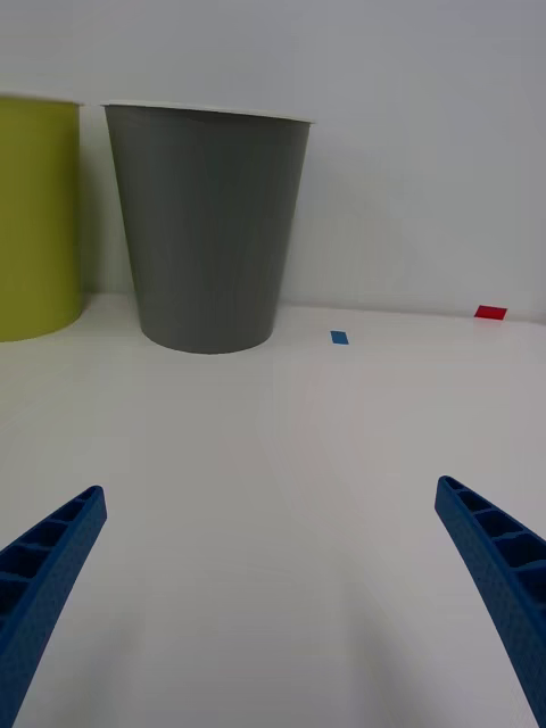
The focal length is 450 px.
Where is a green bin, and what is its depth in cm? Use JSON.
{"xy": [36, 216], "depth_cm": 42.5}
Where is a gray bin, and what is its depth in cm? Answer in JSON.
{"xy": [211, 228], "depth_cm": 40.3}
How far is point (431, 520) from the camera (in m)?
0.289
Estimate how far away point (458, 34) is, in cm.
48.4
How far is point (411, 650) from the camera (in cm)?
21.3
